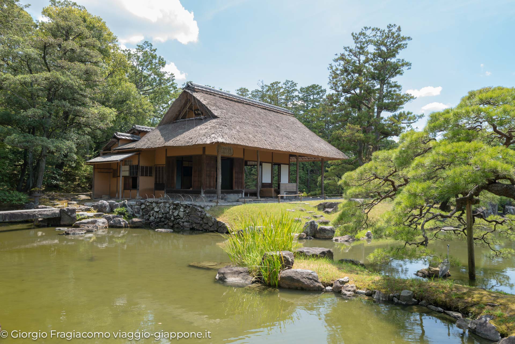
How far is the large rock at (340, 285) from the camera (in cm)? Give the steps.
Opposite edges: (346, 276), (334, 291)
True size ≈ 33.3 cm
Size in pixels = √((346 - 334)² + (291 - 276)²) = 19 px
Focal length ≈ 310 px
Distance from the camera = focal length · true size / size in pixels = 310 · 33.3 / 19 = 543.3 cm
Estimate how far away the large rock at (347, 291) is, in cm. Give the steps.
Opposite edges: (341, 290), (356, 290)
True size ≈ 25.0 cm
Size in pixels = 356 - 341 = 15 px
Distance from the camera = focal length · true size / size in pixels = 310 · 25.0 / 15 = 516.7 cm
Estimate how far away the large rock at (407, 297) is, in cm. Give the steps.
Opposite edges: (399, 300), (417, 300)
True size ≈ 27.2 cm
Size in pixels = 417 - 399 = 18 px
Distance from the camera = focal length · true size / size in pixels = 310 · 27.2 / 18 = 468.4 cm
